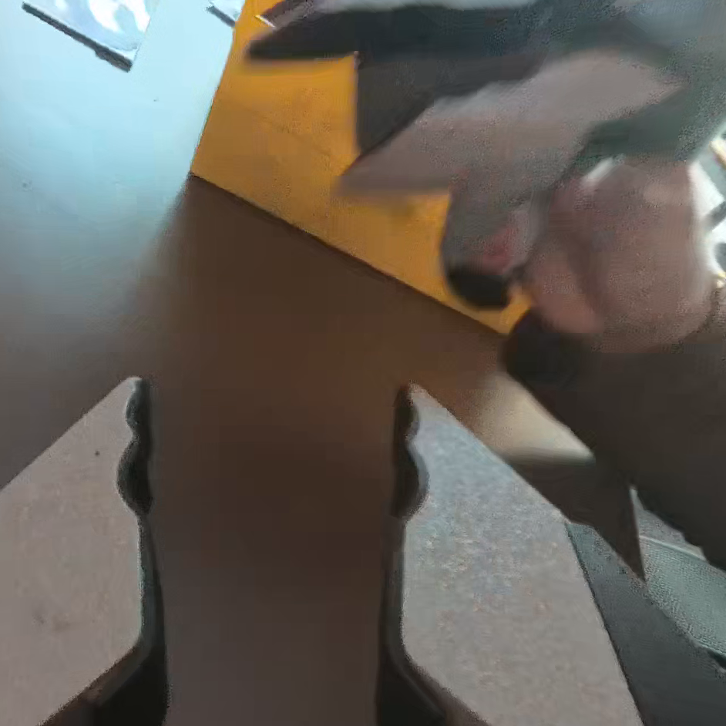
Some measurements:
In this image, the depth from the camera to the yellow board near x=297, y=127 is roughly 35.8 cm.
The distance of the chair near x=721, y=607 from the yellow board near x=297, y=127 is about 48.0 cm.
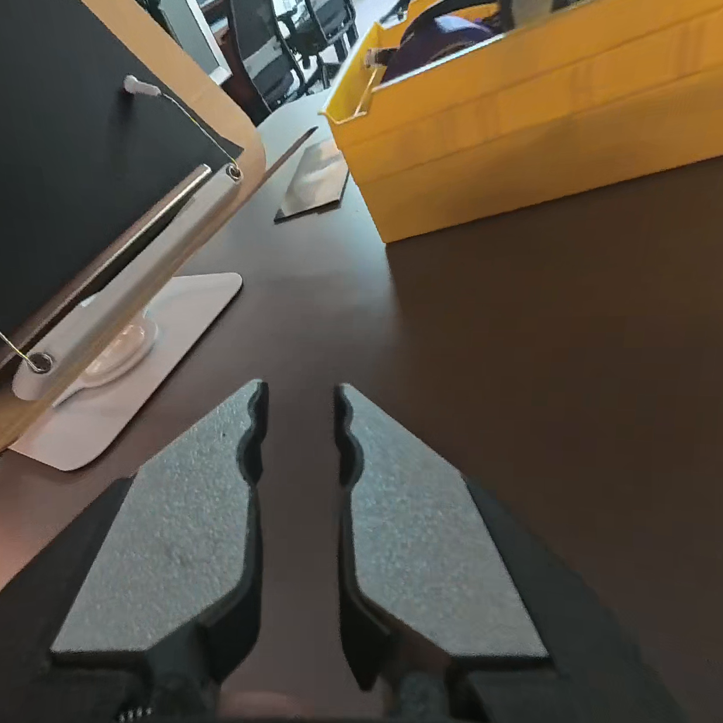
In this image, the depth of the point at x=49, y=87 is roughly 30.2 cm.
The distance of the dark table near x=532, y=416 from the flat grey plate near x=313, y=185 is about 39.7 cm.
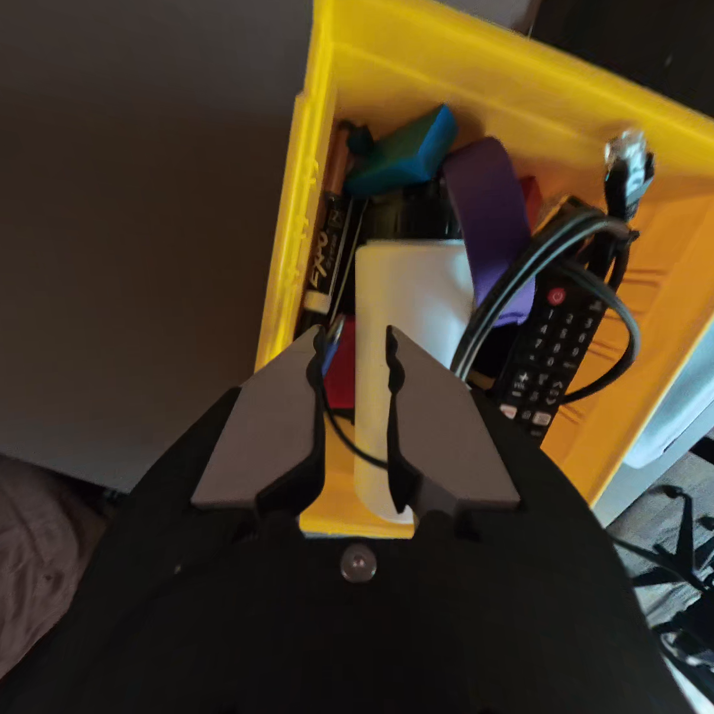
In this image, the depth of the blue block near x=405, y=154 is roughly 13.8 cm.
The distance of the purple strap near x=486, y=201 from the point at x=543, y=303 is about 7.2 cm.
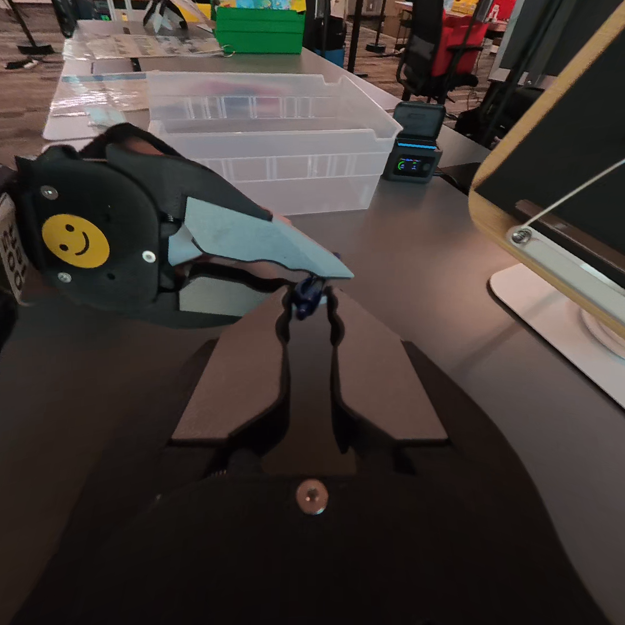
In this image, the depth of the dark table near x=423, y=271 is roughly 30.4 cm.
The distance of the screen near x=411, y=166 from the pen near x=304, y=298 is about 36.7 cm.
